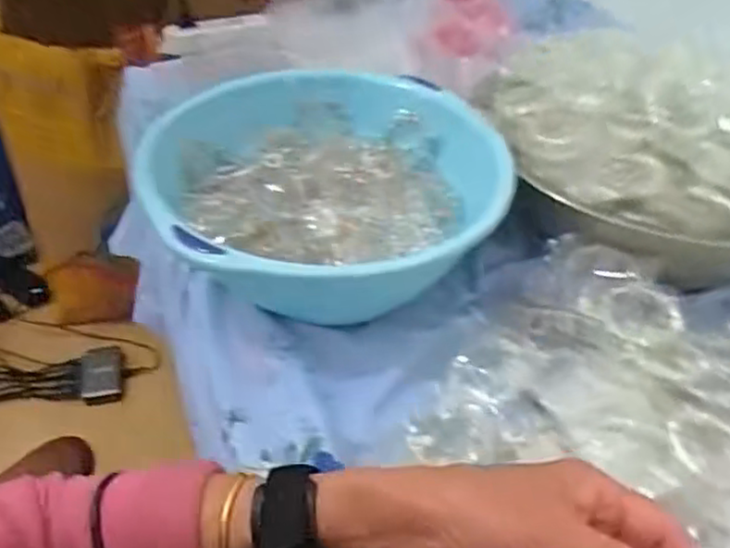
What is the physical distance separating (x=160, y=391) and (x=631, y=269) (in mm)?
1080

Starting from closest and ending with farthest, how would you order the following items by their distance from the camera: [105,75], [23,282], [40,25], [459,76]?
[459,76]
[105,75]
[40,25]
[23,282]

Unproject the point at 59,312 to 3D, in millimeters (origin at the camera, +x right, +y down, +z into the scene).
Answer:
(-662, 83, 1494)

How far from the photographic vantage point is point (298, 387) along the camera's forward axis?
0.521m

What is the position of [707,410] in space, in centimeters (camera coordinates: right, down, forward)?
(24.2, 9.6, 48.8)

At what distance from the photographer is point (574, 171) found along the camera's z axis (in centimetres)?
59.2

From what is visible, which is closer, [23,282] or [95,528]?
[95,528]

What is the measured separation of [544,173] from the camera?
59.6cm

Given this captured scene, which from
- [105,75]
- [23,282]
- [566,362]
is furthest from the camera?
[23,282]

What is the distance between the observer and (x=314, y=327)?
57.4 cm

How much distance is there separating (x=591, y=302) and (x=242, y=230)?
0.960ft

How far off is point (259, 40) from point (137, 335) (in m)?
0.784

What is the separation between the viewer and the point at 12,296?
154.9cm

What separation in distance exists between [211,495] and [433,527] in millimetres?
122

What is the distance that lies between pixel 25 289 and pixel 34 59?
2.035 feet

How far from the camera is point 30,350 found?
1.455 metres

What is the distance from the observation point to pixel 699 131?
575 mm

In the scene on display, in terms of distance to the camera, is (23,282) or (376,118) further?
(23,282)

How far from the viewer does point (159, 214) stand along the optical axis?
1.667ft

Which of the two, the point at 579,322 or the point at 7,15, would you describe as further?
the point at 7,15

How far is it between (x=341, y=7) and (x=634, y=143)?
51.8cm

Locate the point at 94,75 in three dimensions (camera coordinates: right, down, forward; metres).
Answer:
(-0.400, -0.294, 1.021)

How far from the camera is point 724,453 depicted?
474mm
